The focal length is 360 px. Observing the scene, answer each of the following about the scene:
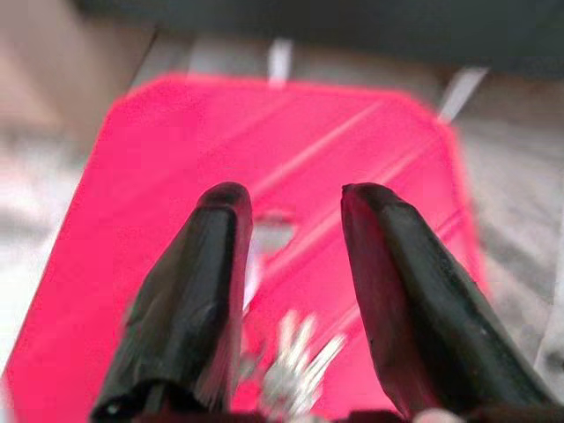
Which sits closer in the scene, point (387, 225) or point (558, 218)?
point (387, 225)

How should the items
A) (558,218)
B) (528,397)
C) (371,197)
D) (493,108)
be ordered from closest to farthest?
(528,397) < (371,197) < (558,218) < (493,108)

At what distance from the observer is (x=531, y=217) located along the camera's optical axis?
78.7cm

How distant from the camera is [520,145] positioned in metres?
0.873

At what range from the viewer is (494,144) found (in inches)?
34.36

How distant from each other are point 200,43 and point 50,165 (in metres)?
0.496

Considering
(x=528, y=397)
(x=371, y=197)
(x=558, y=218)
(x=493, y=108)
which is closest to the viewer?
(x=528, y=397)

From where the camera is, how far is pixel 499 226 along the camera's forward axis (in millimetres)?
773

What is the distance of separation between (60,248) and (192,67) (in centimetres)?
82.6

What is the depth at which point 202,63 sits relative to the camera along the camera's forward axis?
93.1 centimetres

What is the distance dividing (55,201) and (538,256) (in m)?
1.029

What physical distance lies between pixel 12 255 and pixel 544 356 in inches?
40.03

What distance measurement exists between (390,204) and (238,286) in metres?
0.036

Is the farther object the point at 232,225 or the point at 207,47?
the point at 207,47

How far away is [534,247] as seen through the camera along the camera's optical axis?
752mm

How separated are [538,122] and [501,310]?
0.541 m

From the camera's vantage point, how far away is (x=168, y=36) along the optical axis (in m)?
0.983

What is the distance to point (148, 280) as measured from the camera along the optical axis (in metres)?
0.065

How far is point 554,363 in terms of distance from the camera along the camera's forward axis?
634mm

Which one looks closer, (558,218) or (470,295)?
(470,295)

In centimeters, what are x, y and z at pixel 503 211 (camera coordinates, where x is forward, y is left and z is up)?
(79.2, -50.3, -0.7)

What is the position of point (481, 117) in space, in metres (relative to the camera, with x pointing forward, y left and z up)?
(0.911, -0.522, 0.234)

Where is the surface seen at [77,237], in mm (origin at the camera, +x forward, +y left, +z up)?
(206, 118, -17)
